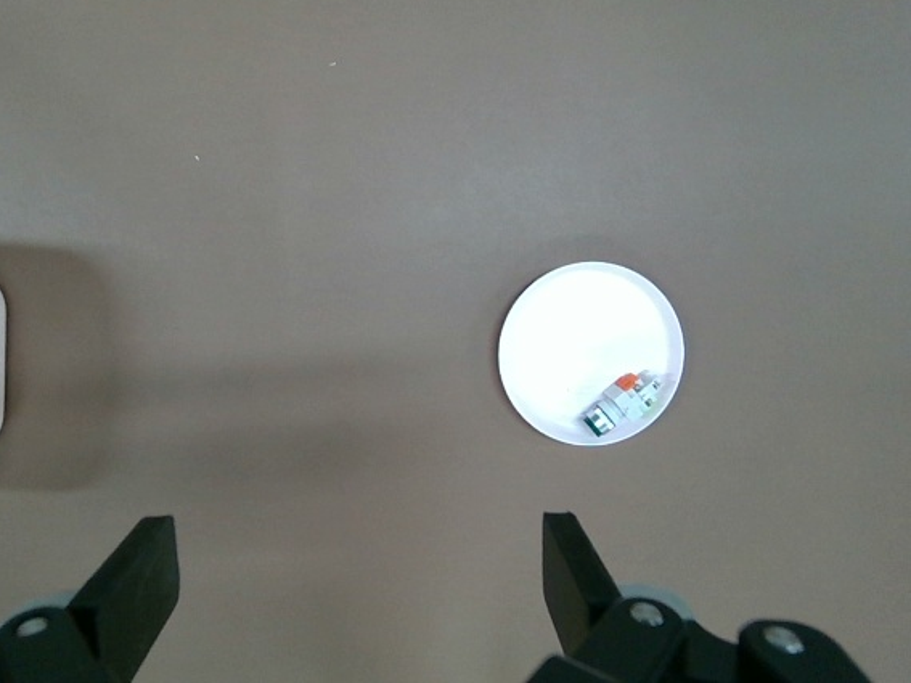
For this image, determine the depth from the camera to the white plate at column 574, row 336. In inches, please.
It's about 24.8 inches away.

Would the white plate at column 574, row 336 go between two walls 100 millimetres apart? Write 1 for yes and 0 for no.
0

